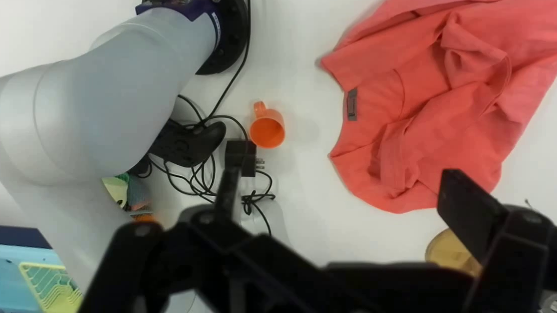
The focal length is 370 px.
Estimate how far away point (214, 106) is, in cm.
62.5
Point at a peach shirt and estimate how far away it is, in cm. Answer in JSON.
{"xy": [445, 98], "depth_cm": 52.6}
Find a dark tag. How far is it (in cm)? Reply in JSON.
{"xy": [351, 104], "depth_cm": 57.8}
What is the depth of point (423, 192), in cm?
62.2
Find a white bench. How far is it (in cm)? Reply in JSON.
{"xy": [311, 17], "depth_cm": 52.6}
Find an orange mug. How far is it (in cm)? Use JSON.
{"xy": [267, 131], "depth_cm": 60.6}
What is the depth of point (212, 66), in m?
0.574
